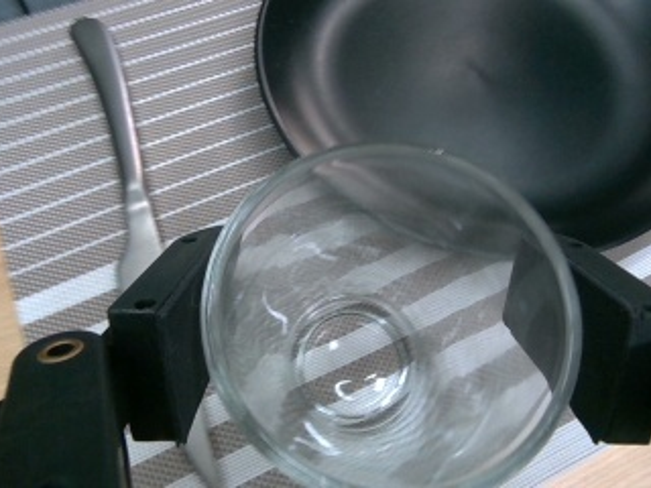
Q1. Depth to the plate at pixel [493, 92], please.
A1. 0.213m.

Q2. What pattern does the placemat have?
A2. The placemat has white stripes on a grey-brown background.

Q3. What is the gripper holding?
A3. A clear glass

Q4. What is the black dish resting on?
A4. The black dish is on a striped placemat.

